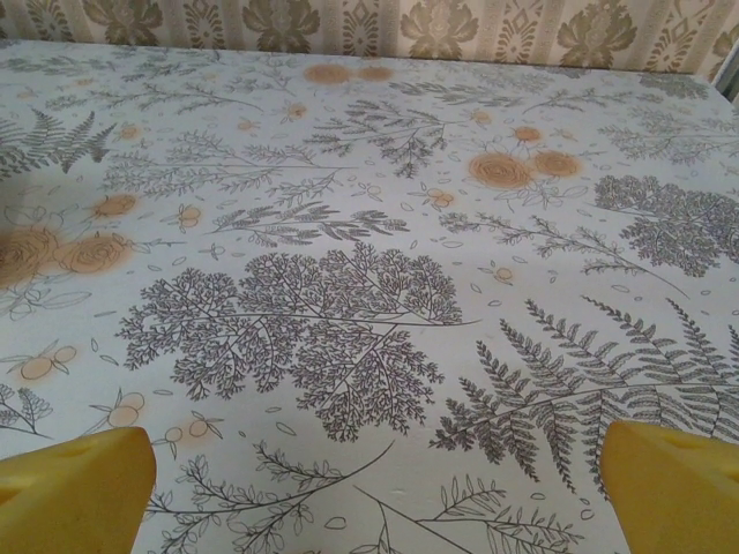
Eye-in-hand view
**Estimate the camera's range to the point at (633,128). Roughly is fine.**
13 in.

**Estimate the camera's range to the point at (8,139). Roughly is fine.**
12 in.

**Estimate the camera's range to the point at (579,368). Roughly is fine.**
8 in.

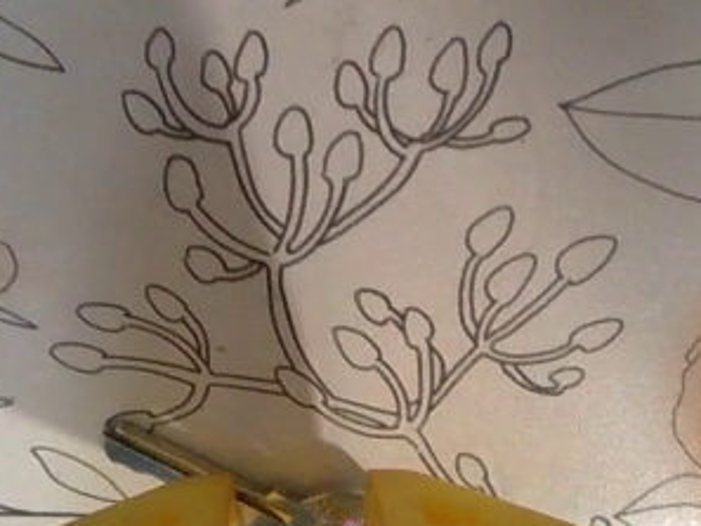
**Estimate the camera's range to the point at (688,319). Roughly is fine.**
4 in.

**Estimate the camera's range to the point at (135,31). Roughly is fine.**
3 in.

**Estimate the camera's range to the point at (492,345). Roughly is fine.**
4 in.

